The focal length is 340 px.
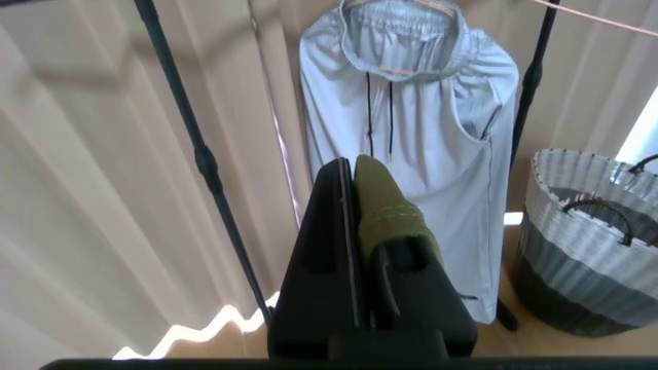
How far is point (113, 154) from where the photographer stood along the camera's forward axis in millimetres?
651

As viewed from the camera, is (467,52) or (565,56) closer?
(467,52)

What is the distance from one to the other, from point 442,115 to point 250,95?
37.6 cm

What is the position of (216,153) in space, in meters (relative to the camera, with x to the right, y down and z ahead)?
(-0.245, -0.069, 0.744)

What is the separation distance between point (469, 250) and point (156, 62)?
2.403ft

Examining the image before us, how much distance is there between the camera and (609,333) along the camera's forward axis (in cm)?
99.8

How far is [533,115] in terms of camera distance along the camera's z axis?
1.036 m

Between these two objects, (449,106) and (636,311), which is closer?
(449,106)

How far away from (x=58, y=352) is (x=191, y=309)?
39.3 centimetres

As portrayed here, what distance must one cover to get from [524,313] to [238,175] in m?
1.065

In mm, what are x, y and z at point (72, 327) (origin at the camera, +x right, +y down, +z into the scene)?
(-711, 404, 921)

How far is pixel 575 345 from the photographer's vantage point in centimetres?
103.6

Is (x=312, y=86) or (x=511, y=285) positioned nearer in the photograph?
(x=312, y=86)

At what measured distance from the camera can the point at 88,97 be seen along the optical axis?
57.6 centimetres

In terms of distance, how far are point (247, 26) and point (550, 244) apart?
0.970m

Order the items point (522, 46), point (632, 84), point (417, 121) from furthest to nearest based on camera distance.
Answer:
1. point (632, 84)
2. point (522, 46)
3. point (417, 121)

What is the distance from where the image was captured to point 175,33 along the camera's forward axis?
57.4 centimetres

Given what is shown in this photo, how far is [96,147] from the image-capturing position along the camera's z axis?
62.2 centimetres

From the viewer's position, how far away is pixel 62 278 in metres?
0.798

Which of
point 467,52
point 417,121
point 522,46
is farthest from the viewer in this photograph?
point 522,46

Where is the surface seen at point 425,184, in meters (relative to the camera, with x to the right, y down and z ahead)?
(0.193, 0.000, 0.645)

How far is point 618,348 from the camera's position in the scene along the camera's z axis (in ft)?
3.317

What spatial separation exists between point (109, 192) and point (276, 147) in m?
0.358
